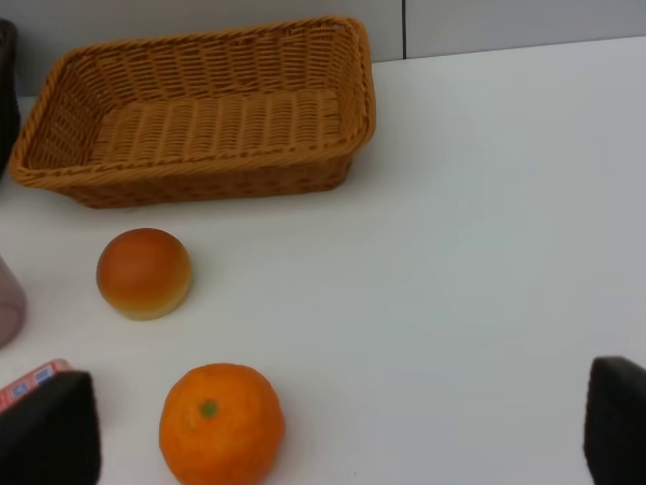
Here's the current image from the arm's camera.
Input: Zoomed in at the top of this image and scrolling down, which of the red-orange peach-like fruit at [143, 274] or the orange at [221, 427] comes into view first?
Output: The red-orange peach-like fruit
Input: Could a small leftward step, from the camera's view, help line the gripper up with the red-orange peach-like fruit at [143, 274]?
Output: Yes
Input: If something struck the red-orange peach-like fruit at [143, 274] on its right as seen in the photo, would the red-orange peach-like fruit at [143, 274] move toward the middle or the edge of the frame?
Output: The edge
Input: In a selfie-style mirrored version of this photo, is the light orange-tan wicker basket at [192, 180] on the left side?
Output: No
